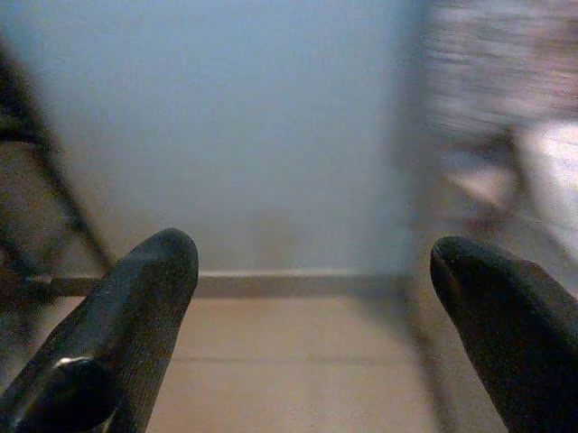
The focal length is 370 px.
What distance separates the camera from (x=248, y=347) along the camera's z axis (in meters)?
0.84

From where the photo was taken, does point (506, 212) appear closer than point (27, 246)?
Yes

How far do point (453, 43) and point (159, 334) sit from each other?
40.4 centimetres

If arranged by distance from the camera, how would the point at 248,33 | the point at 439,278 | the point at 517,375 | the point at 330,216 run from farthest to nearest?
1. the point at 330,216
2. the point at 248,33
3. the point at 439,278
4. the point at 517,375

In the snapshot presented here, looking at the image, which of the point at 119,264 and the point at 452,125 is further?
the point at 452,125

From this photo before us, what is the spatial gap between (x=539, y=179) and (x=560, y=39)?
0.14 m

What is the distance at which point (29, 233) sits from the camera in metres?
0.84

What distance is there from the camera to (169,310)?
3.16 inches

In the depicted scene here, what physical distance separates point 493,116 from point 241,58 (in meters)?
0.36

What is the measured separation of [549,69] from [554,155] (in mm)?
88

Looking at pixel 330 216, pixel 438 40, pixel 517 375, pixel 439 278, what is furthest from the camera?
pixel 330 216

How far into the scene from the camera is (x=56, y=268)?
0.91 meters

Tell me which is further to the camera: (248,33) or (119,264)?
(248,33)

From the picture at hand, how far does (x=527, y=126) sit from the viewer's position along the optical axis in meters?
0.38

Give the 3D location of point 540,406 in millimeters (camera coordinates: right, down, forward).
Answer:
(44, 34, 65)

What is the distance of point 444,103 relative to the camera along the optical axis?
1.285 ft

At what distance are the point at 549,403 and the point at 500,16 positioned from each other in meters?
0.40

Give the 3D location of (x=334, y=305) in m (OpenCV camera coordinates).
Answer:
(0.110, 0.225, 0.886)

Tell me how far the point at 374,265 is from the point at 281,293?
9.44 inches

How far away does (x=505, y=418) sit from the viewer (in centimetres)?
7.4

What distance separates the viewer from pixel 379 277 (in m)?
0.86

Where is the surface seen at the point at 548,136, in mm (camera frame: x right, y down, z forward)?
(259, -76, 365)

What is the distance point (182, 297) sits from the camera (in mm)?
91
